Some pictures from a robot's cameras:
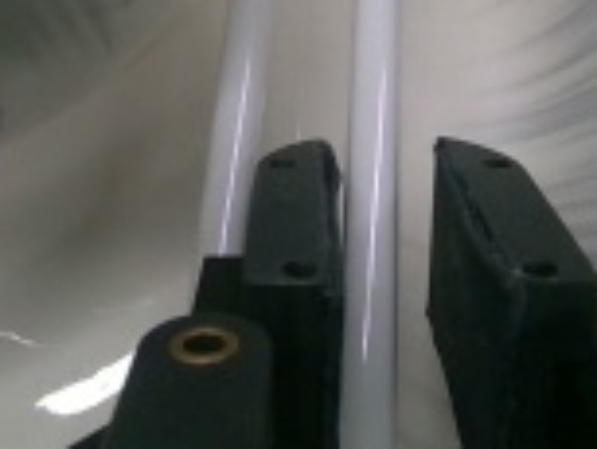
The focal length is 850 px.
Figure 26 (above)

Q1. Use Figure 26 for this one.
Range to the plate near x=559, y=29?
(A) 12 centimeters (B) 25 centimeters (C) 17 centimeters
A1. (A)

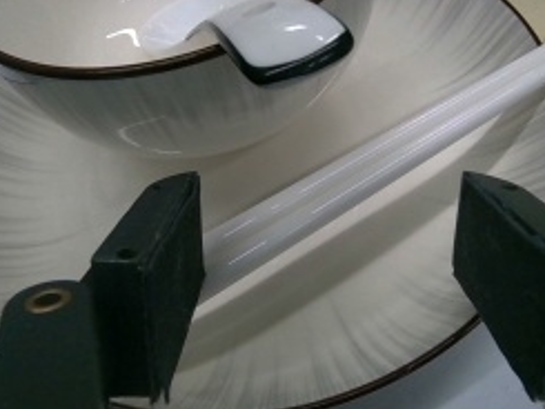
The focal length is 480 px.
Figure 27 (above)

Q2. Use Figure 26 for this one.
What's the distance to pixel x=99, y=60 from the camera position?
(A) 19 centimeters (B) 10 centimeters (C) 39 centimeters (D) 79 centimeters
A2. (B)

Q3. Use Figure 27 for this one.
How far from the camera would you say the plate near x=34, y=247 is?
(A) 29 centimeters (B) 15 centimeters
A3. (B)

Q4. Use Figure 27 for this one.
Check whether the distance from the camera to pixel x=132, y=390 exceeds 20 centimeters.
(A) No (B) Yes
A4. (A)

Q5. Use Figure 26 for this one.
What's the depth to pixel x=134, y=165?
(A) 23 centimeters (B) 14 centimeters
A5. (B)

